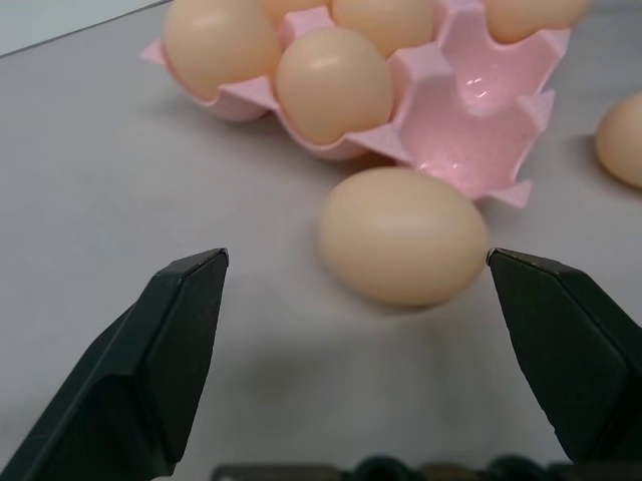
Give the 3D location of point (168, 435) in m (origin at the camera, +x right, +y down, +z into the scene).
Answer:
(-0.025, 0.032, 0.064)

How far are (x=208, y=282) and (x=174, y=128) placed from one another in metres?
0.10

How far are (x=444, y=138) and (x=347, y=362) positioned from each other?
0.283ft

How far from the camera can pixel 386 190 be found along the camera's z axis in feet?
0.33

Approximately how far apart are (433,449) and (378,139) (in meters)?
0.08

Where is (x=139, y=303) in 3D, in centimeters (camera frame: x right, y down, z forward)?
(-3.2, 1.1, 6.9)

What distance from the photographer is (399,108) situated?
0.13 m

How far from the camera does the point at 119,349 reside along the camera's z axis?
0.06m

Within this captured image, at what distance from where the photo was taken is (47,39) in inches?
7.40

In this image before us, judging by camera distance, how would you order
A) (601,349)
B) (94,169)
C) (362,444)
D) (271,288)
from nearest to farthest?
(601,349)
(362,444)
(271,288)
(94,169)

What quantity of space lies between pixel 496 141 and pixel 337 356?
91 millimetres

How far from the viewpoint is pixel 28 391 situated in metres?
0.10

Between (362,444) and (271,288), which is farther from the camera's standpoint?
(271,288)

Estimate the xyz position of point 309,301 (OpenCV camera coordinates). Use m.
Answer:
(-0.003, 0.017, 0.116)

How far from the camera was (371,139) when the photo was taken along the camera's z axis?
0.12 meters

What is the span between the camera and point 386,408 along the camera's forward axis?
0.10 metres

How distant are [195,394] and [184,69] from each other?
0.342 feet

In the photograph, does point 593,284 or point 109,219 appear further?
point 109,219

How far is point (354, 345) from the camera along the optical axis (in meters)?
0.11

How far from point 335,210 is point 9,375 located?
0.310 feet

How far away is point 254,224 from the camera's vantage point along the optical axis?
0.13 metres

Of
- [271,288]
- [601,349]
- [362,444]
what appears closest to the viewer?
[601,349]

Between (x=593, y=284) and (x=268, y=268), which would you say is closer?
(x=593, y=284)
